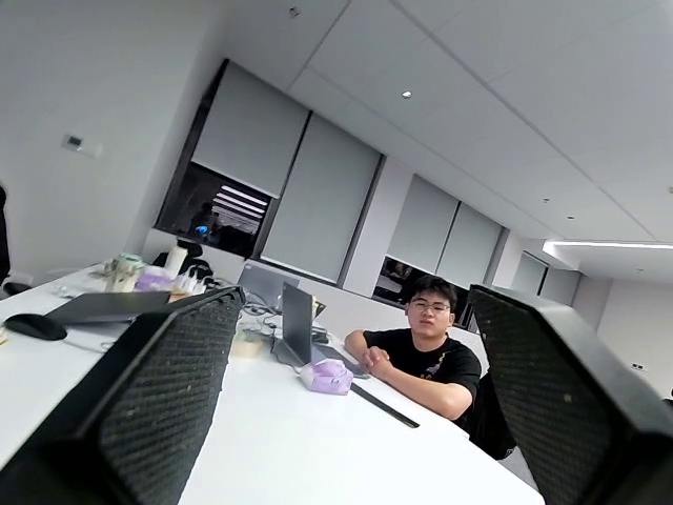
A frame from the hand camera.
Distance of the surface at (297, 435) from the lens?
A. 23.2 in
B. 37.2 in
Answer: A
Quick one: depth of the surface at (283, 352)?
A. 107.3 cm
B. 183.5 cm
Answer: A
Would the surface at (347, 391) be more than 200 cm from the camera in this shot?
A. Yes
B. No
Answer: B
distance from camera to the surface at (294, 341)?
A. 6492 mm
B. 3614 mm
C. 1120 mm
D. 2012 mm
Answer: C
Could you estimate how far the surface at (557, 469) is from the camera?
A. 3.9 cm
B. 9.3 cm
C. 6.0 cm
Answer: C
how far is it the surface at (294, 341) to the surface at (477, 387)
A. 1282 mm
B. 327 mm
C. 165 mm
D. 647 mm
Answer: D
